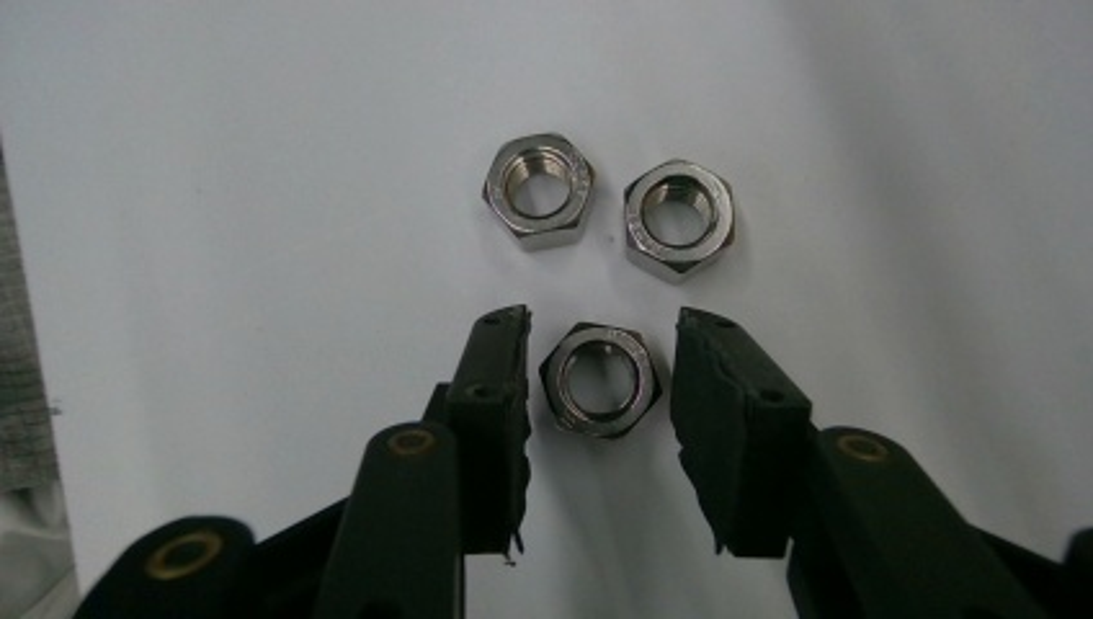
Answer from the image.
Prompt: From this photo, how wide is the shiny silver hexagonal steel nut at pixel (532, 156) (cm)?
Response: 2.2 centimeters

